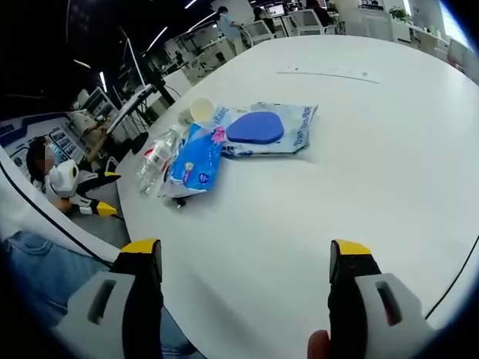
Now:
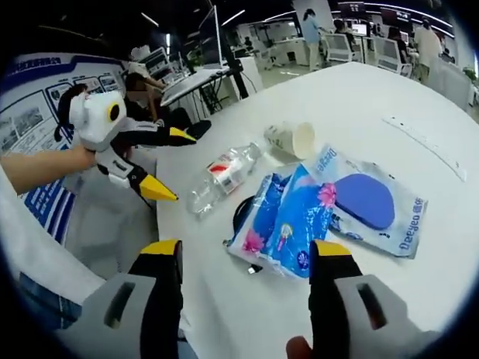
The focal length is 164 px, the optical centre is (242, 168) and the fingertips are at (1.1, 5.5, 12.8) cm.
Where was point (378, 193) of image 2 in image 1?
[265, 119]
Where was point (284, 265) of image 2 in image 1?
[190, 186]
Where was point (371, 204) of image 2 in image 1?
[259, 127]
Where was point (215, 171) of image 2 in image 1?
[147, 154]
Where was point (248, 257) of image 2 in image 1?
[169, 192]
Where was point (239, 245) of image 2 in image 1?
[163, 188]
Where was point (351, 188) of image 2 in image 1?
[241, 125]
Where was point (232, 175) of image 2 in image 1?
[159, 153]
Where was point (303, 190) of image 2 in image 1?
[200, 139]
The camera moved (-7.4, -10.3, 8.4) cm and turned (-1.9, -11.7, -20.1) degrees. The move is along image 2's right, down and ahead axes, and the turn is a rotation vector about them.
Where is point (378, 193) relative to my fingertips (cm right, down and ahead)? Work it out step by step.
In image 1: (265, 119)
Lens distortion: too large to triangulate
Estimated depth ~ 17.3 cm
Right of the camera ~ 19.6 cm
Down from the camera ~ 3.6 cm
Offset = (right, down, depth) - fingertips = (19.6, 3.6, 17.3) - (1.1, 5.5, 12.8) = (18.5, -1.9, 4.5) cm
Between the fingers? no
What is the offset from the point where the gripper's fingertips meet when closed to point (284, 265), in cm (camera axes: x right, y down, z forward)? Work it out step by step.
In image 1: (190, 186)
Lens distortion: too large to triangulate
Estimated depth ~ 14.8 cm
Right of the camera ~ 4.5 cm
Down from the camera ~ 10.3 cm
Offset = (right, down, depth) - fingertips = (4.5, 10.3, 14.8) - (1.1, 5.5, 12.8) = (3.4, 4.8, 2.0) cm
Between the fingers? no
